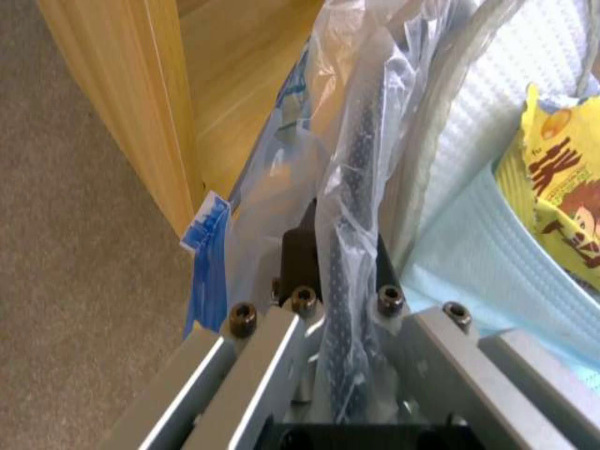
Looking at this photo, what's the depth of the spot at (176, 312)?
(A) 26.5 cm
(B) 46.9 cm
B
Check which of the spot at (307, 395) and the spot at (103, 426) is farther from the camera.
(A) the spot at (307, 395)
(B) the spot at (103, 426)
B
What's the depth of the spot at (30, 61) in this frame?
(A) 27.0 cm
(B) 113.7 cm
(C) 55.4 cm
C
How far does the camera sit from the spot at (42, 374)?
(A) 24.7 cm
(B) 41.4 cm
B
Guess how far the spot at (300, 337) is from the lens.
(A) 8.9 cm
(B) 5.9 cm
A
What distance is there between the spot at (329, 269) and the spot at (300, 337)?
2.4 cm.
